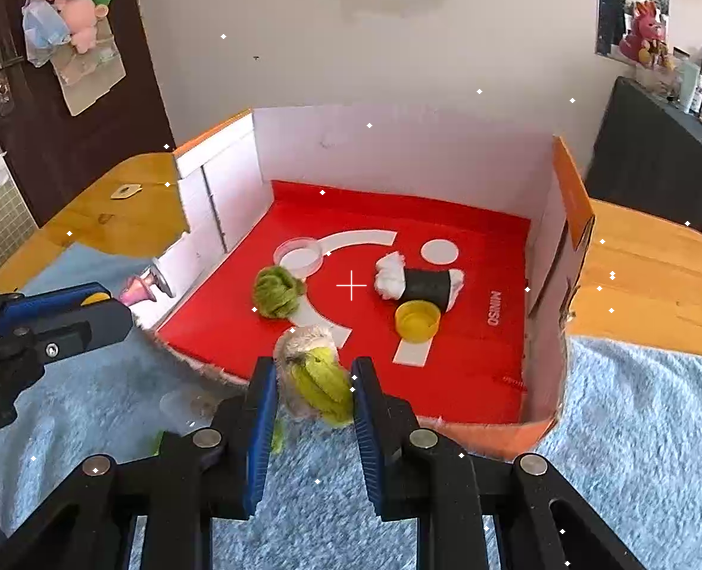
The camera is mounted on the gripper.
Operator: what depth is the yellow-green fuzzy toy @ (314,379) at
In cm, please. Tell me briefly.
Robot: Its depth is about 11.1 centimeters.
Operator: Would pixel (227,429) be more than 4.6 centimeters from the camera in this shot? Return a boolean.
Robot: True
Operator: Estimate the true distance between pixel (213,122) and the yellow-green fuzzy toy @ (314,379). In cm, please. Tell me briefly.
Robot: roughly 163.2 centimeters
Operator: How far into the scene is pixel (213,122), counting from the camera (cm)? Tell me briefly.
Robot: Estimated at 143.6 centimeters.
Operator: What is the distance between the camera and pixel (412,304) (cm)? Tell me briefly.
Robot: Maybe 25.5 centimeters.
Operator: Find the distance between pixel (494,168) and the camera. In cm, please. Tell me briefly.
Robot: Its depth is about 27.8 centimeters.
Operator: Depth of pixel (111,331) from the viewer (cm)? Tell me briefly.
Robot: Looks like 12.6 centimeters.
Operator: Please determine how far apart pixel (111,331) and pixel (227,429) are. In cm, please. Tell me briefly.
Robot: approx 8.2 centimeters
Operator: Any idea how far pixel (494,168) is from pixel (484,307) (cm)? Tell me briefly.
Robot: 11.5 centimeters
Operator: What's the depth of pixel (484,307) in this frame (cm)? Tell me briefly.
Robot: Roughly 26.1 centimeters.
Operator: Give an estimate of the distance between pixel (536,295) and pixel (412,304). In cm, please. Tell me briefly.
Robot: Around 9.7 centimeters, point to point.
